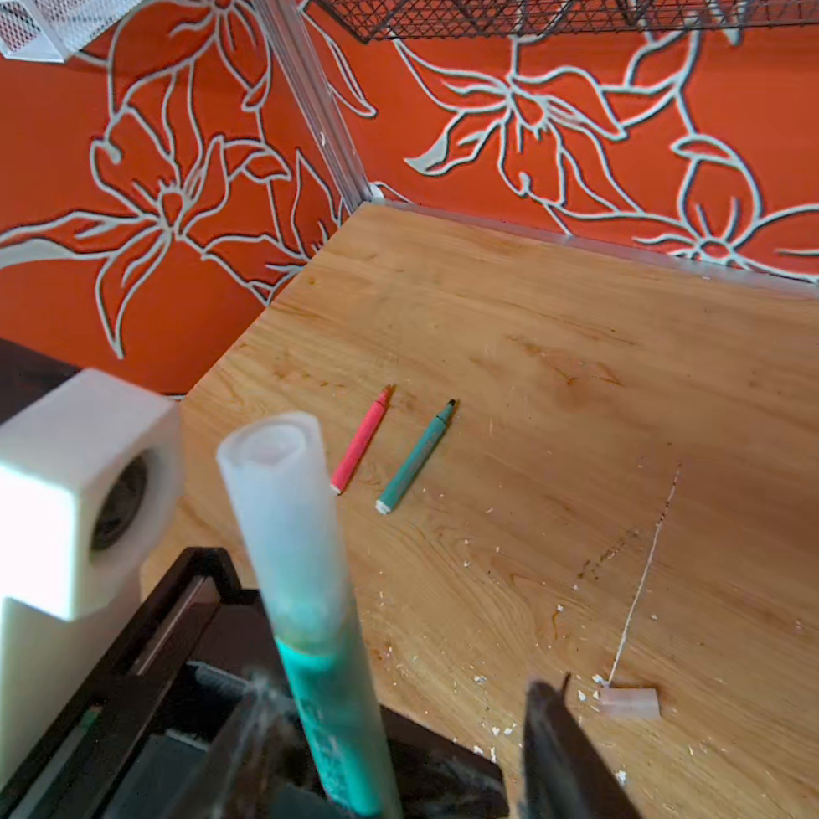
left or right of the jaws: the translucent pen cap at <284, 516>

left

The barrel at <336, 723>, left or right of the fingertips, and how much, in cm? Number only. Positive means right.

-1.0

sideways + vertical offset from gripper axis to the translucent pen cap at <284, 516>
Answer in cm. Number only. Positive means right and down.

(-1.6, -3.3)

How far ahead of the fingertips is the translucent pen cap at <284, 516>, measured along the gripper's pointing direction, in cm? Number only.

0.8

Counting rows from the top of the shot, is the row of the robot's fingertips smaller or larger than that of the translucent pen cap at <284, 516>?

larger

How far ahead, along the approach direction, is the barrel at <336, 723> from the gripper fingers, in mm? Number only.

6

